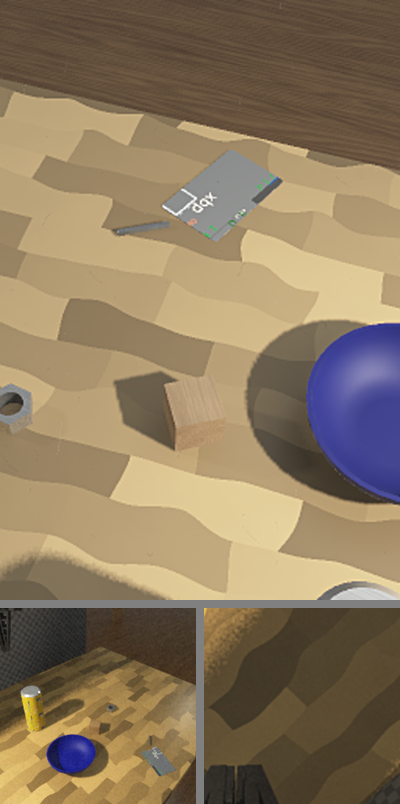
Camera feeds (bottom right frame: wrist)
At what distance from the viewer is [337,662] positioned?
380 millimetres

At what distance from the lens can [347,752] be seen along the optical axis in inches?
16.35

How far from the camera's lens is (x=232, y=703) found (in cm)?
38.3

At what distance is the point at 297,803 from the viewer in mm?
430

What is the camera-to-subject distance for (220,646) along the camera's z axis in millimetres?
362
